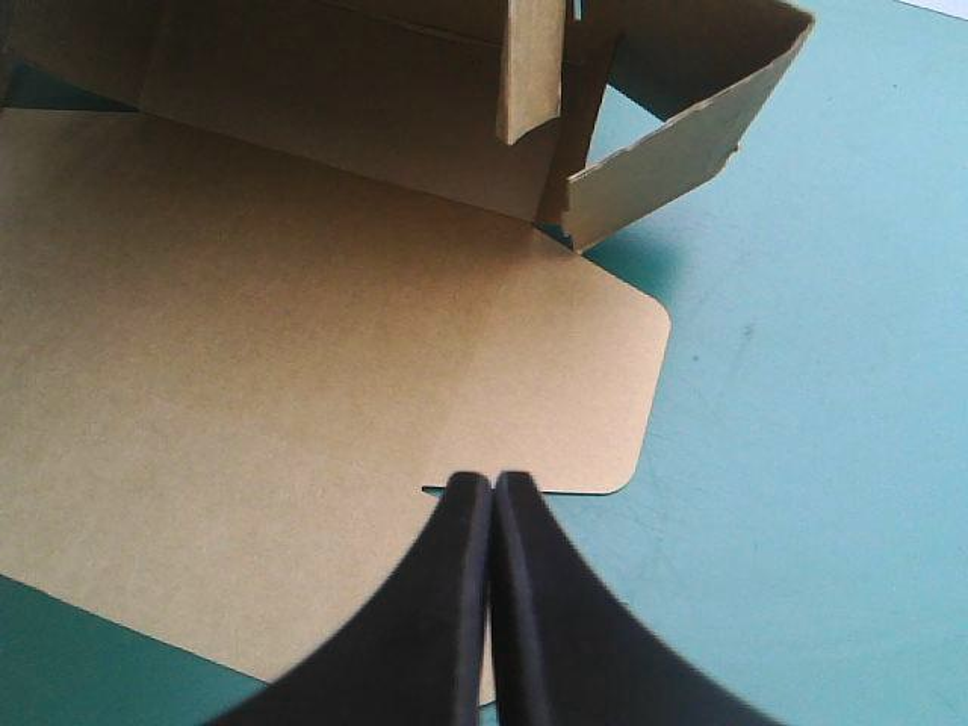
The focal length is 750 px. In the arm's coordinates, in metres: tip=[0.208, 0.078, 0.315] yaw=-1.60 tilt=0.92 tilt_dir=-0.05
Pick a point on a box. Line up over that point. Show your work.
Box: at (271, 348)
Spot straight below the gripper: (458, 697)
Gap right in the image ~ -0.108 m
Gap up in the image ~ 0.170 m
Image right, in the arm's axes = (cos(yaw), sin(yaw)) = (cos(-1.60), sin(-1.60)) = (-0.029, -1.000)
Image up, in the arm's axes = (-sin(yaw), cos(yaw)) = (1.000, -0.029)
Move = gap right * image right + gap up * image up = -0.108 * (-0.029, -1.000) + 0.170 * (1.000, -0.029) = (0.173, 0.103) m
New position = tip + move = (0.208, 0.078) + (0.173, 0.103) = (0.381, 0.181) m
Distance to move = sqrt(0.173**2 + 0.103**2) = 0.201 m
Lined up before moving (within 0.02 m)? 0.201 >= 0.02, so no
